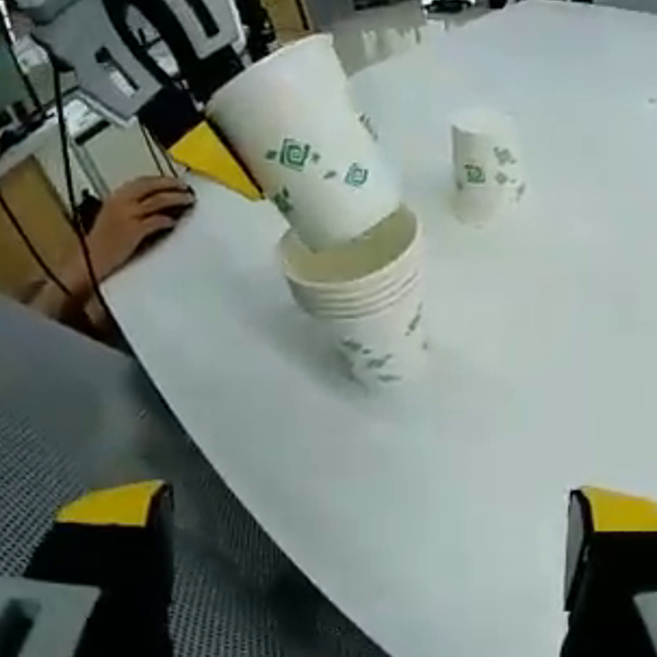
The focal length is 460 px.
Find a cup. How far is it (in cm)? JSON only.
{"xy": [486, 161], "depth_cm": 33.4}
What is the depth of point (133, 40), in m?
0.16
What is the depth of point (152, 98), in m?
0.17
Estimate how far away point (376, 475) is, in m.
0.24
